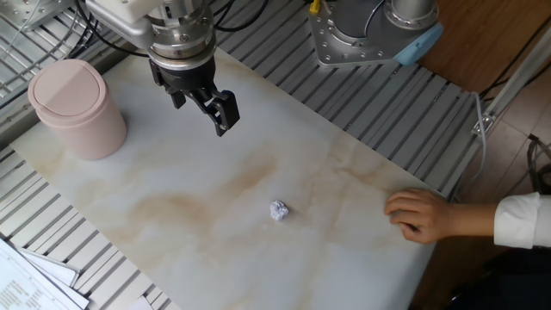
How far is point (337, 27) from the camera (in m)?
1.003
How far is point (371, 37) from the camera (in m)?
0.928
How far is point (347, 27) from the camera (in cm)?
97.5
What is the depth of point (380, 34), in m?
0.899
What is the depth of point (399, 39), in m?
0.862
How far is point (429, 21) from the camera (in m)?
0.825
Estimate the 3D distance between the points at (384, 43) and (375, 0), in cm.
9.7
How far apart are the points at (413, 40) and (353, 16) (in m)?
0.161
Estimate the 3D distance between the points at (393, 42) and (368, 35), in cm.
7.9
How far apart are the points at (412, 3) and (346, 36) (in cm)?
23.6
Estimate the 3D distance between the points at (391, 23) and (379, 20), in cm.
5.3
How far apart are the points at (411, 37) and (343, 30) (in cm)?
19.5
